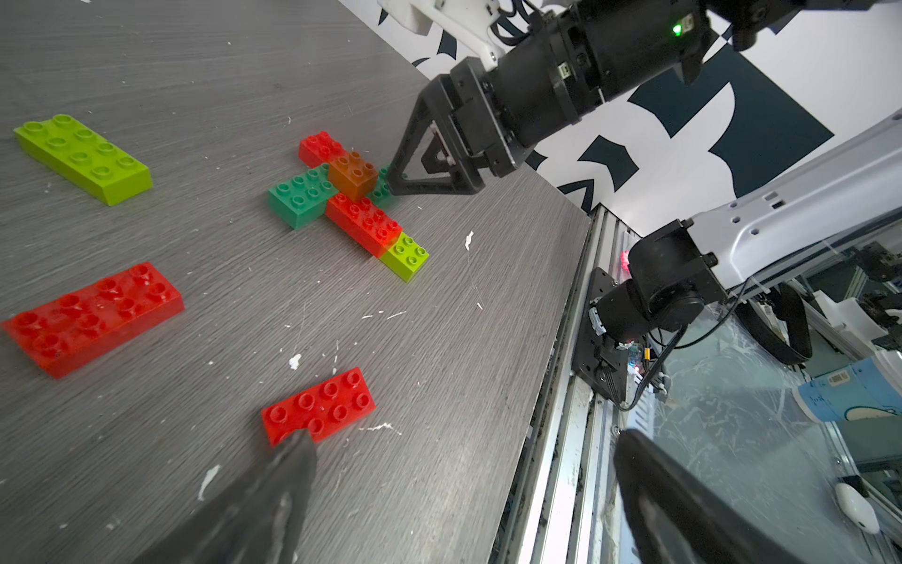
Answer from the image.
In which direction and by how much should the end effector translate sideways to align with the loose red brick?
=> Left 91 millimeters.
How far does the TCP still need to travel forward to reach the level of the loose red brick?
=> Approx. 85 millimeters.
